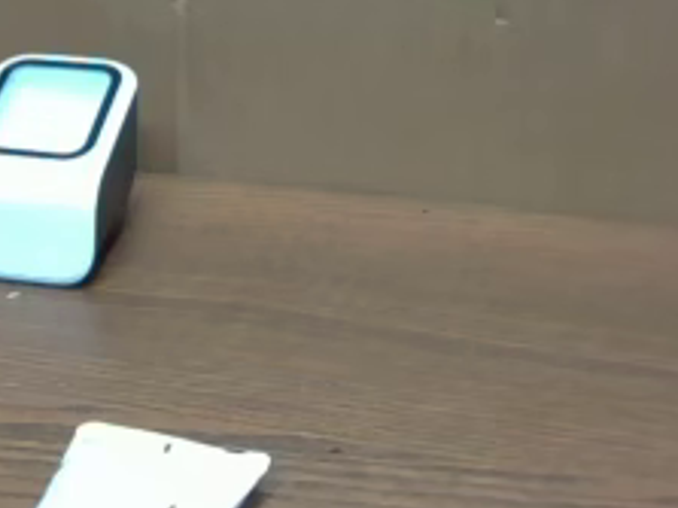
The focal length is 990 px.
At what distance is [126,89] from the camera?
0.542m

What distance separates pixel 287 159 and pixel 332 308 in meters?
0.161

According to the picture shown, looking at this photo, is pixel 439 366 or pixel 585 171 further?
pixel 585 171

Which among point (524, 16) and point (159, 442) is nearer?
point (159, 442)

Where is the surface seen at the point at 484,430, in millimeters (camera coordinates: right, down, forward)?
(60, 74, 432)

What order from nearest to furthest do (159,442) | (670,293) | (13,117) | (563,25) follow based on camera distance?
(159,442) → (13,117) → (670,293) → (563,25)

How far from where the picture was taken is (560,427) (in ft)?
1.442

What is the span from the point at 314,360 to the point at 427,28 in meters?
0.236

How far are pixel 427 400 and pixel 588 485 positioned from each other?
76 millimetres

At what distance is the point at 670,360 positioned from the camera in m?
0.496

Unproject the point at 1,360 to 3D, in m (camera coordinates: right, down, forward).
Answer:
(-0.157, 0.050, 0.443)

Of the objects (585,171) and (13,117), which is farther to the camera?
(585,171)

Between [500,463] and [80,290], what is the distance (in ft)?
0.751

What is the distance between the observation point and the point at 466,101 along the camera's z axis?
24.29 inches

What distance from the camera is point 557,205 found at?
2.097 ft

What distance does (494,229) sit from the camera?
2.003ft

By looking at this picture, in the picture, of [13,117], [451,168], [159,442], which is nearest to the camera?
[159,442]

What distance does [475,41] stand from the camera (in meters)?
0.602

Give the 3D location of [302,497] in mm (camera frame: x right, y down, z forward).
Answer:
(-15, 93, 382)

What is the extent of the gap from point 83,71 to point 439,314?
0.240 m

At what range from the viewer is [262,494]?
0.381 m

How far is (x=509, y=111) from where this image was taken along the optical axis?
2.023 feet

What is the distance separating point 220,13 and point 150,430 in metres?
0.299
